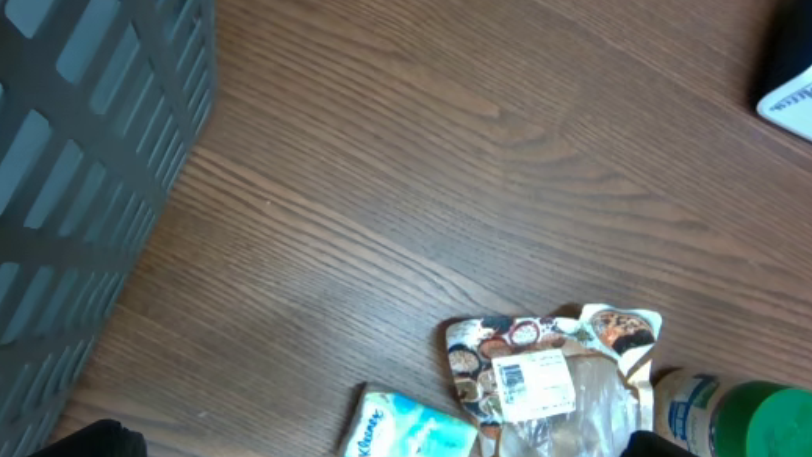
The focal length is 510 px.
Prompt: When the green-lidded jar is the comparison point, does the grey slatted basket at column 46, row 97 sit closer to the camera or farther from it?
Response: closer

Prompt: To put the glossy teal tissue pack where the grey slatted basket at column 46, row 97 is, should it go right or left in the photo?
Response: left

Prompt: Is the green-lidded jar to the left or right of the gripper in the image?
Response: right

